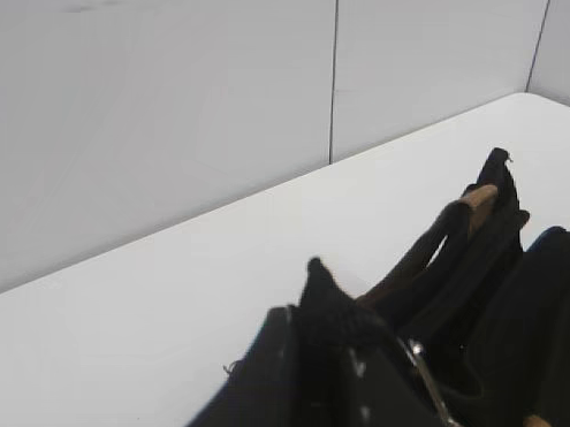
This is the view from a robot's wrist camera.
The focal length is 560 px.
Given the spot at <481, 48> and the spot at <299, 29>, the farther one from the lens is the spot at <481, 48>.
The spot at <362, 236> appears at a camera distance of 19.7 inches.
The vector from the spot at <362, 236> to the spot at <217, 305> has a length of 5.7 inches.
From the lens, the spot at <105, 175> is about 19.4 inches away.
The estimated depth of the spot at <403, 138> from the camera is 24.9 inches.
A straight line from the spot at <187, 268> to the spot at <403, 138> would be 11.7 inches long.
